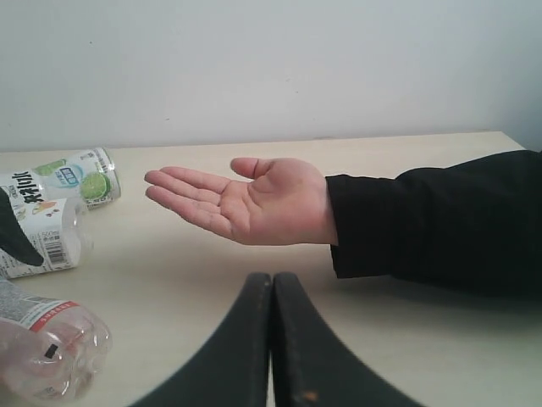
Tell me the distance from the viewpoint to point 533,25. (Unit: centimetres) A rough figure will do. 64 cm
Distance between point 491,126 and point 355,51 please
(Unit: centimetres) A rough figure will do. 30 cm
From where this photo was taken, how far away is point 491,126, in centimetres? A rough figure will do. 74 cm
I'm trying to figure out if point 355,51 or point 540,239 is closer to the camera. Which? Point 540,239
